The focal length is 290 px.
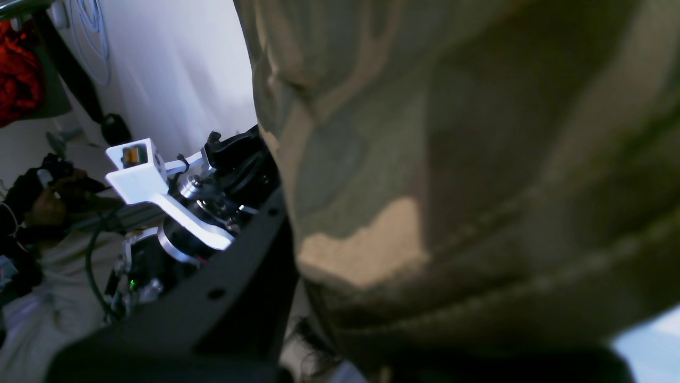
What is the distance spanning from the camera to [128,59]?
0.43m

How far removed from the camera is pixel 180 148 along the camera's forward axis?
443mm

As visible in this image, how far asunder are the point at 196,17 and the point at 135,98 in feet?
0.92

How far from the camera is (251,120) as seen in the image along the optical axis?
0.29 metres

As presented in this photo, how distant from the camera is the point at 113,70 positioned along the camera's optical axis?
0.49 meters

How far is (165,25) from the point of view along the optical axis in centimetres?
32.5

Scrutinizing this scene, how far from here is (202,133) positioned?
37.8 centimetres

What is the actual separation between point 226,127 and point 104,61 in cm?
36.1

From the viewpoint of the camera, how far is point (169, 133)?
0.44m

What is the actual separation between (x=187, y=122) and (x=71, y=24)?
39.7 cm

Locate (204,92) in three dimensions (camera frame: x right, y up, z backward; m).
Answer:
(-0.155, 0.113, -0.331)

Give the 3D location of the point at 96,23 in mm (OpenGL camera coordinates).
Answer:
(-381, 262, -448)

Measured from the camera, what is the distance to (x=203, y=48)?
0.30m

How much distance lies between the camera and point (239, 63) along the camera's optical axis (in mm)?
267

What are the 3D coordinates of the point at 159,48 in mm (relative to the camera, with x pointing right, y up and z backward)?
(-222, 176, -354)
